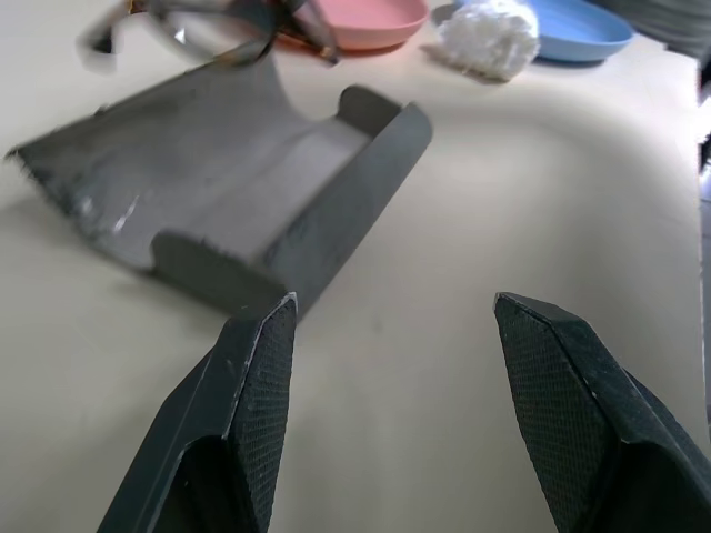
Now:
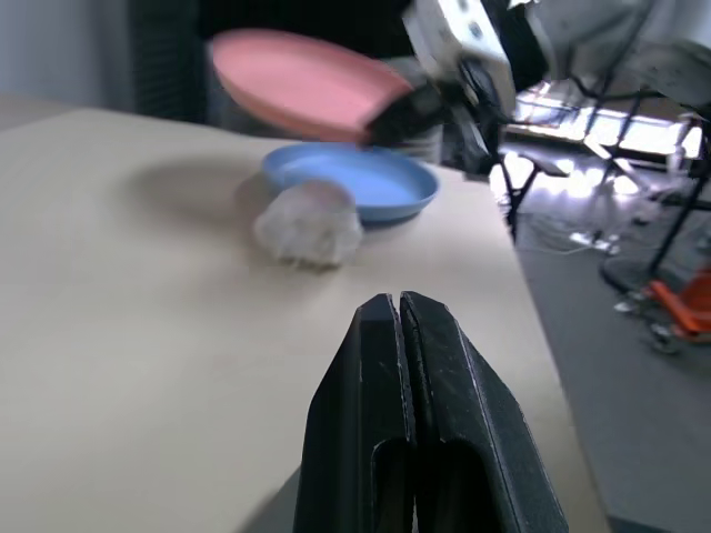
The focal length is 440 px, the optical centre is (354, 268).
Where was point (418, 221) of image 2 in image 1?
[597, 69]
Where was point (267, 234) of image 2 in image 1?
[445, 40]
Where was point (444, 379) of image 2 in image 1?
on the gripper
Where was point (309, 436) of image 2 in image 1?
on the gripper
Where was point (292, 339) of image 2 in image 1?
[450, 114]
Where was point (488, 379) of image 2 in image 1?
on the gripper
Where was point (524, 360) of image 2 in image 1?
[670, 187]
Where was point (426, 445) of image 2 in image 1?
on the gripper
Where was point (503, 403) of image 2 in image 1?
on the gripper
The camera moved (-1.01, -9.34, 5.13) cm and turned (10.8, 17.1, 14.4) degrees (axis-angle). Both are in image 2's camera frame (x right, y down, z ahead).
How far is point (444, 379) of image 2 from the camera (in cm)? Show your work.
Same point in image 1: it moves with the camera, so can't triangulate
Estimated depth ≈ 6.5 cm
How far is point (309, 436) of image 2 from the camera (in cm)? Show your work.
Same point in image 1: it moves with the camera, so can't triangulate
Estimated depth ≈ 6.3 cm
